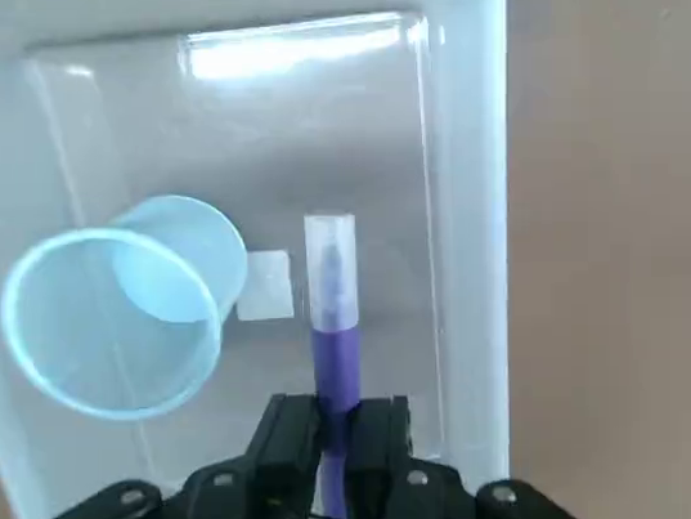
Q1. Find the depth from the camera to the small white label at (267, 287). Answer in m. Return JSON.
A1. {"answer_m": 0.32}

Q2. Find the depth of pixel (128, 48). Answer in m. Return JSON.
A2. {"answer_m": 0.27}

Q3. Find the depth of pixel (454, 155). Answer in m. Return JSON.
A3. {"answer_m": 0.30}

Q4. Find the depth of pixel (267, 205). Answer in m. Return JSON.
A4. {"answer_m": 0.30}

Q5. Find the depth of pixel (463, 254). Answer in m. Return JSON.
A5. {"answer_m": 0.31}

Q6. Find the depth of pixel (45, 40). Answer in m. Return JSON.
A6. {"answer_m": 0.27}

